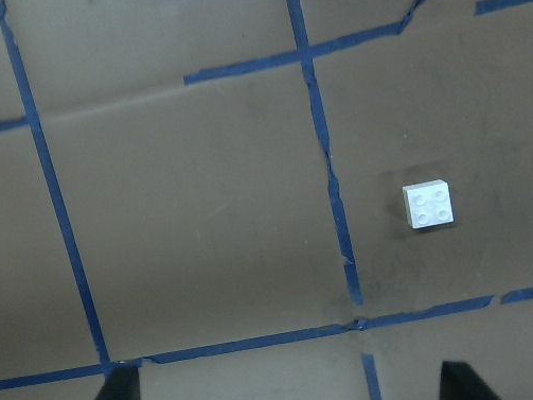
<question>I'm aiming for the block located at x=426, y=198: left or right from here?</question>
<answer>right</answer>
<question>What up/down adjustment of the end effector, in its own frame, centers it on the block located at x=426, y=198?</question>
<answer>up: 3.2 centimetres</answer>
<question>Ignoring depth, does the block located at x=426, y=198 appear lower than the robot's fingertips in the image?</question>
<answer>no</answer>
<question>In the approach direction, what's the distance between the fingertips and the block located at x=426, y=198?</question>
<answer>roughly 23.4 centimetres</answer>
